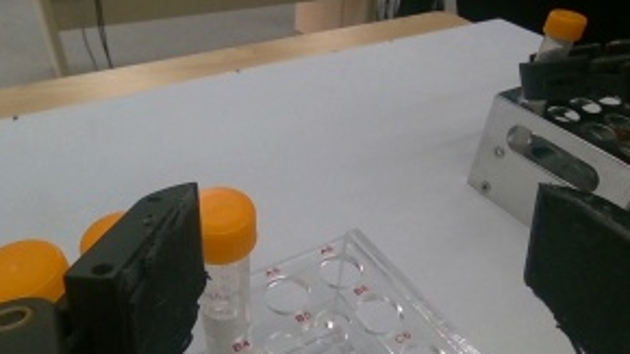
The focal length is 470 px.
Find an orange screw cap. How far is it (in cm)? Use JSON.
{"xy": [227, 205], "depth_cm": 13.1}
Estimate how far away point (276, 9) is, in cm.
258.3
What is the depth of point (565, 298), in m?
0.089
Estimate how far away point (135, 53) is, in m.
2.044
